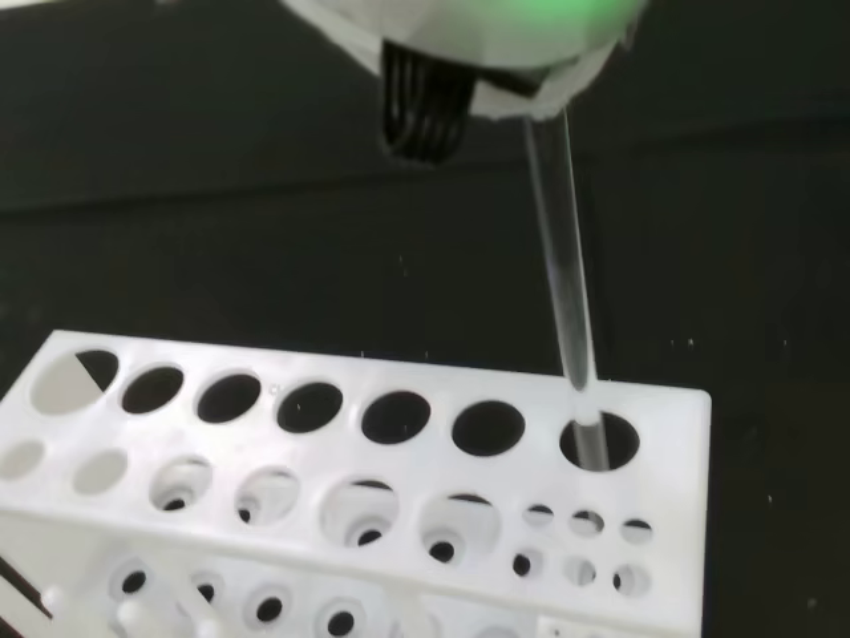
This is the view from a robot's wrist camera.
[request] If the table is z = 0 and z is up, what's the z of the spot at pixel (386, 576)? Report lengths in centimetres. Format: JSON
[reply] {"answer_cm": 9.0}
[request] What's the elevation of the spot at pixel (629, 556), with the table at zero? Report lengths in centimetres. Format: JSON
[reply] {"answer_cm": 9.0}
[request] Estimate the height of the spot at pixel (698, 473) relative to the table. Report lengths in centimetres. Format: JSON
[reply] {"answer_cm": 8.9}
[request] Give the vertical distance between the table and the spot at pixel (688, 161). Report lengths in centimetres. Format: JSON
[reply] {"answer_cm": 0.0}
